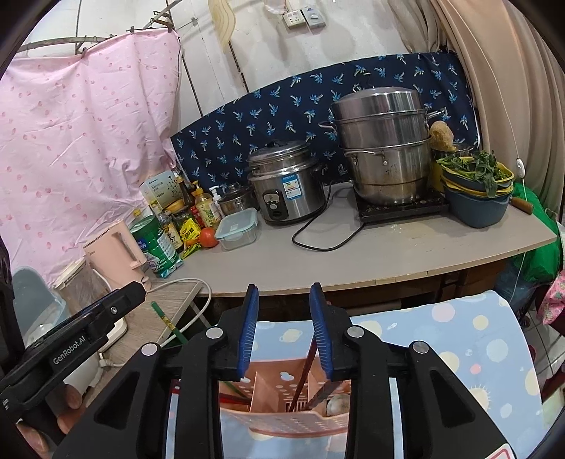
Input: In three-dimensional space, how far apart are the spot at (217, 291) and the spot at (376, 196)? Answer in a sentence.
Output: distance from the spot at (217, 291) to the spot at (376, 196) is roughly 506 millimetres
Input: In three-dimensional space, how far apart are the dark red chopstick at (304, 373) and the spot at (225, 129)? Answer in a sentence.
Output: distance from the dark red chopstick at (304, 373) to the spot at (225, 129) is roughly 992 millimetres
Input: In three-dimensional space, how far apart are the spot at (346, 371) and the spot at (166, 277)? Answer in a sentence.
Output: distance from the spot at (346, 371) to the spot at (166, 277) is roughly 771 millimetres
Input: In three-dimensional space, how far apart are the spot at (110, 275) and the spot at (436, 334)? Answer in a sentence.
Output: distance from the spot at (110, 275) to the spot at (436, 334) is roughly 793 millimetres
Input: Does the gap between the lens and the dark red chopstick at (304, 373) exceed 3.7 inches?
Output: yes
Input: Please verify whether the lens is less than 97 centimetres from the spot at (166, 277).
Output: yes
